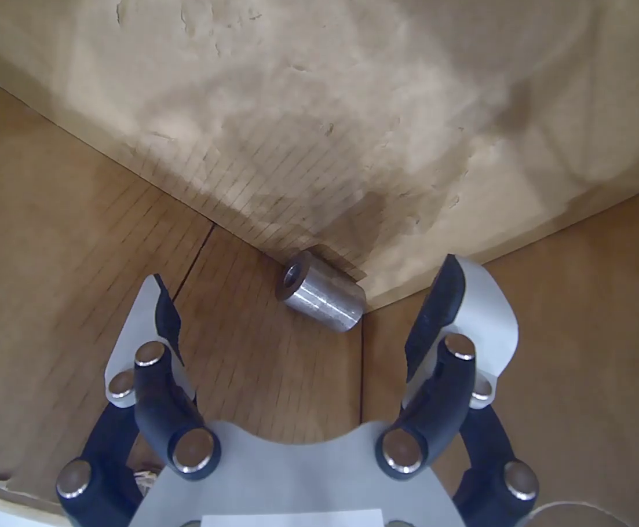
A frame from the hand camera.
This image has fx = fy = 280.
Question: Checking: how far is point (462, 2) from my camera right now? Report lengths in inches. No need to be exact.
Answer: The camera is 4 inches from point (462, 2).

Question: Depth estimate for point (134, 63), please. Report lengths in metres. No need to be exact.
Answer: Looks like 0.13 metres.

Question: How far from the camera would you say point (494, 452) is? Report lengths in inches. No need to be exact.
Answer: Somewhere near 3 inches.

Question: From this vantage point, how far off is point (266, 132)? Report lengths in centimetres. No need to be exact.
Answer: Approximately 16 centimetres.

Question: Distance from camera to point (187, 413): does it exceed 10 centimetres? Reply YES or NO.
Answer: NO

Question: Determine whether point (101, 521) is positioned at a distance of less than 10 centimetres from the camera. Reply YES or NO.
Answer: YES

